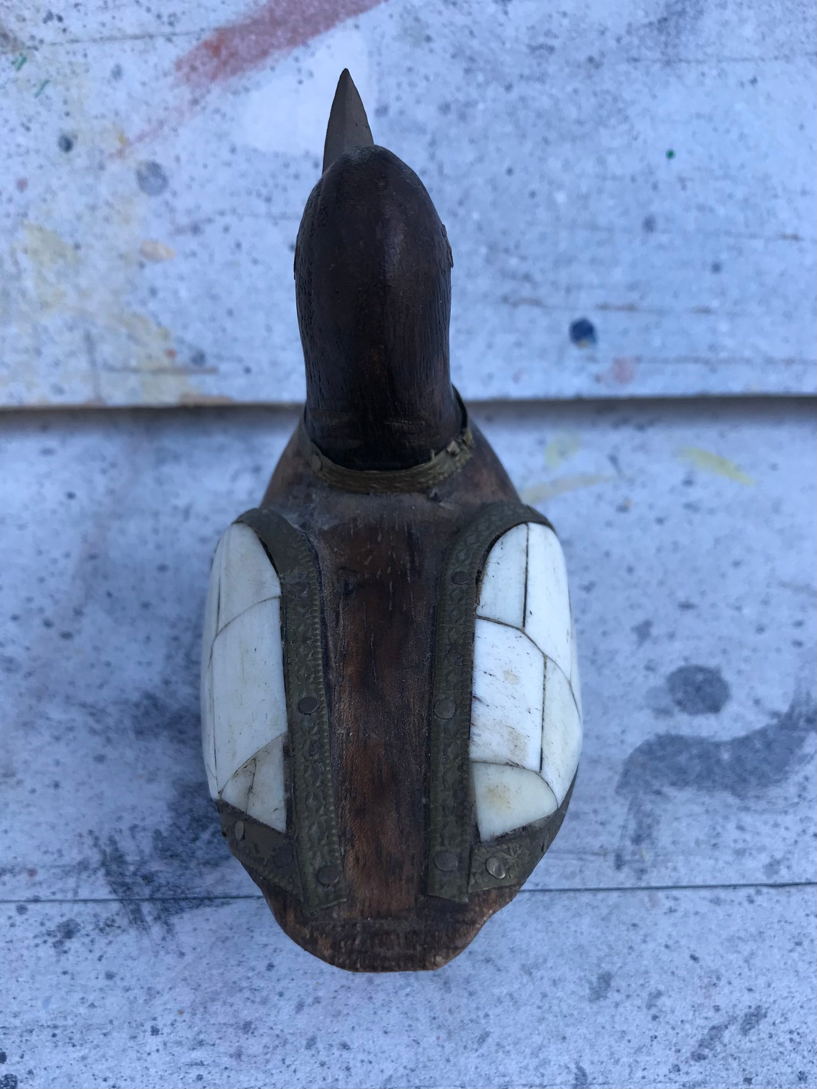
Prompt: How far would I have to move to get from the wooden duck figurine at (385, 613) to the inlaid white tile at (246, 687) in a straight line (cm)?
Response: Approx. 2.8 centimeters

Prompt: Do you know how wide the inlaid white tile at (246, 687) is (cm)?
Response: Approx. 1.2 centimeters

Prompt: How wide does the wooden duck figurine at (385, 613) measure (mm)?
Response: Approx. 63 millimeters

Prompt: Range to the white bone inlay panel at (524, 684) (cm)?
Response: Approx. 23.0 centimeters

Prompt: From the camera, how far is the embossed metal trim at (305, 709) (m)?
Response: Approx. 0.224 meters

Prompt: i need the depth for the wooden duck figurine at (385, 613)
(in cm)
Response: Approx. 23.4 centimeters

